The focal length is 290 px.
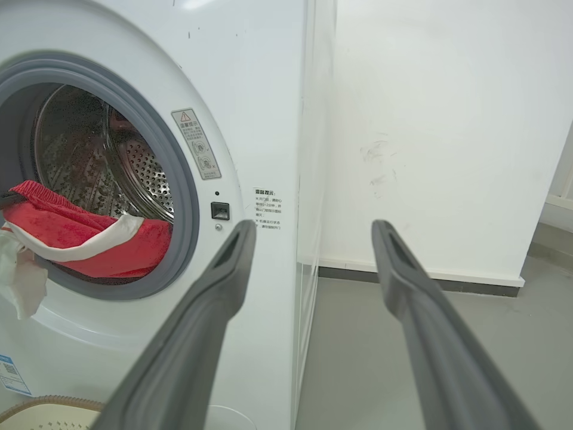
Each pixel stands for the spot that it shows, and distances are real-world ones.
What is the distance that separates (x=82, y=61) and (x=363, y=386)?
78.1 centimetres

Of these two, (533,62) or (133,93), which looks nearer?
(133,93)

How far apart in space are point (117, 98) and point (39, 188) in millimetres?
136

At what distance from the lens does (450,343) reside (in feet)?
0.211

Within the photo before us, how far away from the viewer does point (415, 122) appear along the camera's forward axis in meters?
0.825

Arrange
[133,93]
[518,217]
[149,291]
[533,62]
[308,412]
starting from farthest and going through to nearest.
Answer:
1. [518,217]
2. [533,62]
3. [308,412]
4. [149,291]
5. [133,93]

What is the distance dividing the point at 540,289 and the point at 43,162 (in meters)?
1.465

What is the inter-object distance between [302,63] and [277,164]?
100 millimetres

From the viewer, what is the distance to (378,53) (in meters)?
0.782

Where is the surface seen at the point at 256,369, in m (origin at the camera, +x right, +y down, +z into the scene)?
(-0.045, 0.232, 0.446)

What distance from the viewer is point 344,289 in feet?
3.329

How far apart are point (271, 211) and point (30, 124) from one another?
1.390 feet

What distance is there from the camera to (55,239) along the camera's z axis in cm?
33.5

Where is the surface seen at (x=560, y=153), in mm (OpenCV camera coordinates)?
(780, -177, 760)

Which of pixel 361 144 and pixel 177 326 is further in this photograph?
pixel 361 144

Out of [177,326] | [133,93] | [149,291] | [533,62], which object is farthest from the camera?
[533,62]

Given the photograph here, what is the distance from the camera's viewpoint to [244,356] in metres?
0.439

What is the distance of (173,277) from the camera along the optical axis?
428 millimetres

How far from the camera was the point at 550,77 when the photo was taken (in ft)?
2.306

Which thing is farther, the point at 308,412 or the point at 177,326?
the point at 308,412

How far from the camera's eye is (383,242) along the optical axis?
98mm

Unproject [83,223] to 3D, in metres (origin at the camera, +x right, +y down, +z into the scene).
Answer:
(-0.239, 0.009, 0.362)

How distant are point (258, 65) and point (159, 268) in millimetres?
301
